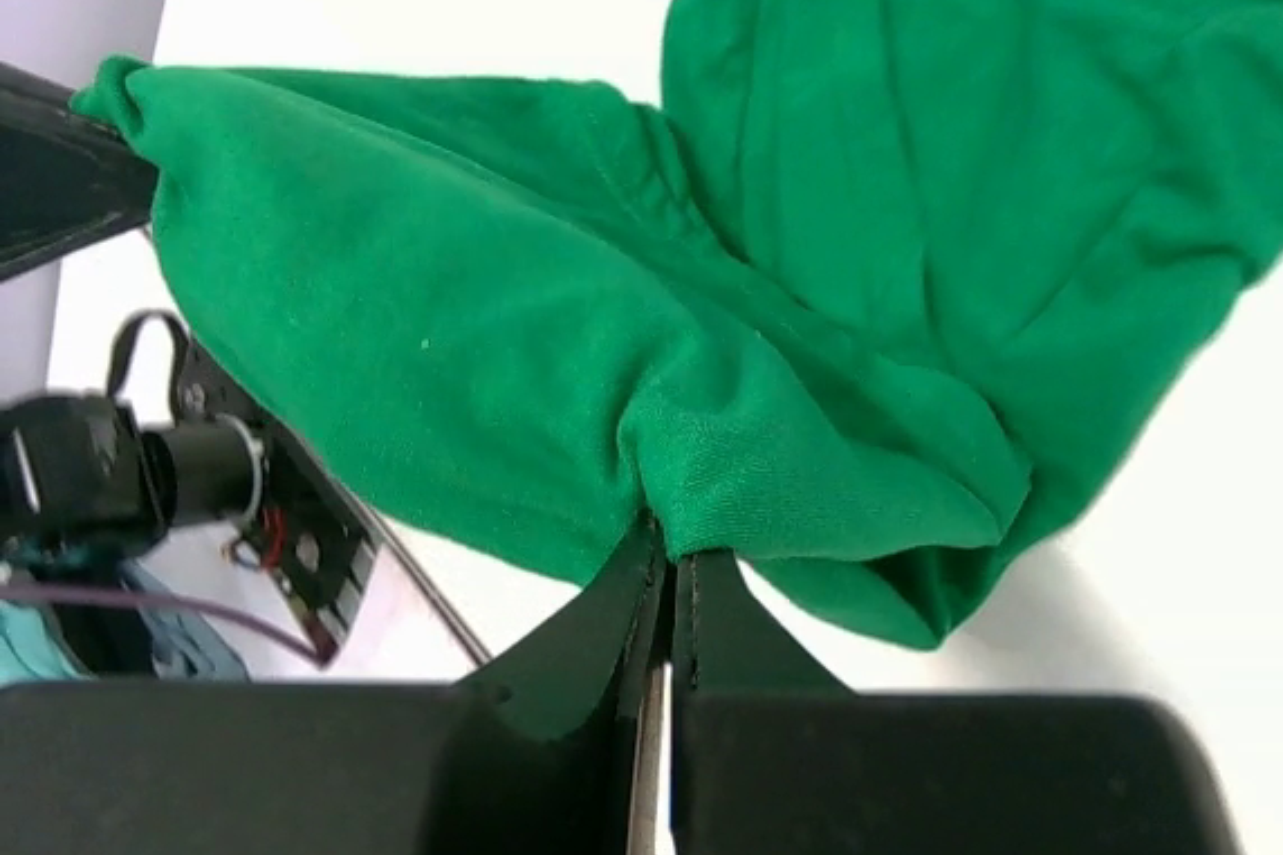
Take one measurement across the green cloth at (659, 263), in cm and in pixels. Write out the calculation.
Actual size ≈ 26.5 cm
Edges: (162, 263), (1270, 263)
Size in the image = 1270 - 162 = 1108 px
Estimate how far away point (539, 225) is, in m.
0.19
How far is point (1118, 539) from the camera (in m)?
0.26
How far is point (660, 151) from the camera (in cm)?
31.3
